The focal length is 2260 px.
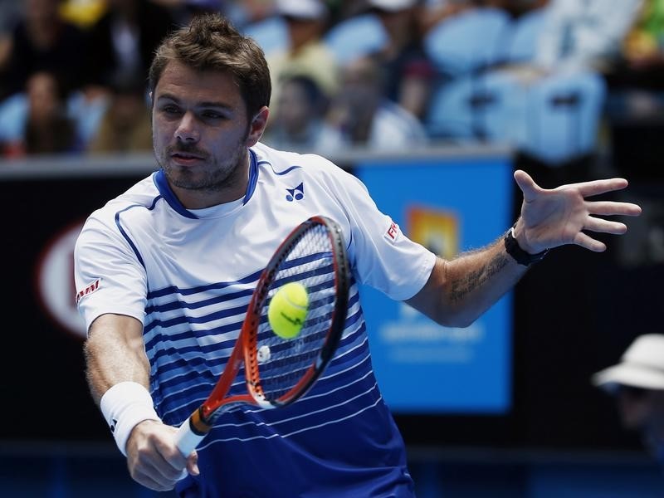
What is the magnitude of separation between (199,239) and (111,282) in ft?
1.56

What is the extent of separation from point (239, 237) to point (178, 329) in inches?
13.6

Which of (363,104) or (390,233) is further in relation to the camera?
(363,104)

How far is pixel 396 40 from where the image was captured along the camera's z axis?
17.8 meters

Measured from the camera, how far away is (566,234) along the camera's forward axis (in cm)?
704

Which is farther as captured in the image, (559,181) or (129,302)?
(559,181)

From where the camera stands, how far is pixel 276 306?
19.6 ft

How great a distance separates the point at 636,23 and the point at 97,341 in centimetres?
1109

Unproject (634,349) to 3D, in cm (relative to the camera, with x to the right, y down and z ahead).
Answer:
(129, 43, 959)

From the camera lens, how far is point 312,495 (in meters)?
6.75

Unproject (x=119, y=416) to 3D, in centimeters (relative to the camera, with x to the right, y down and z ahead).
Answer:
(-54, 43, 576)

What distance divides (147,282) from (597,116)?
956 cm

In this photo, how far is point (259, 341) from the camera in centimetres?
616

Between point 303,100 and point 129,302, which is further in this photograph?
point 303,100

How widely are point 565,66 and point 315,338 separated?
34.8 ft

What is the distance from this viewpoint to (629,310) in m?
15.9

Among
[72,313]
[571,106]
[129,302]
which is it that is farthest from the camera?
[72,313]

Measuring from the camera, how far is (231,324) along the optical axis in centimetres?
680

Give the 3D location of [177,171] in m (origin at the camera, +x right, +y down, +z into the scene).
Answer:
(-0.46, -0.23, 6.72)

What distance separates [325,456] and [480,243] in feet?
31.1

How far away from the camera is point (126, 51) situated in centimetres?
1989

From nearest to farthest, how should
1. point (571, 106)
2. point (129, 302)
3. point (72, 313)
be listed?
point (129, 302)
point (571, 106)
point (72, 313)

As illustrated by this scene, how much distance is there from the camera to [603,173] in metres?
16.1
